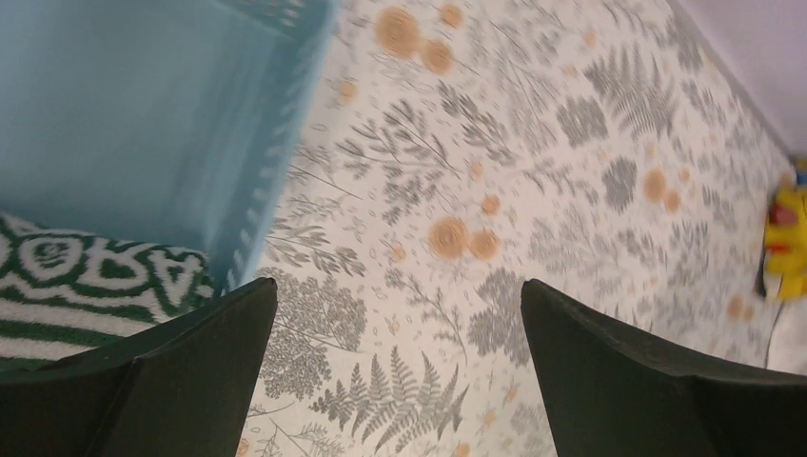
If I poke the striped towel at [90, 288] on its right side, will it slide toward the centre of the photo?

No.

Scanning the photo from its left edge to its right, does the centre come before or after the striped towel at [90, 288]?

After.

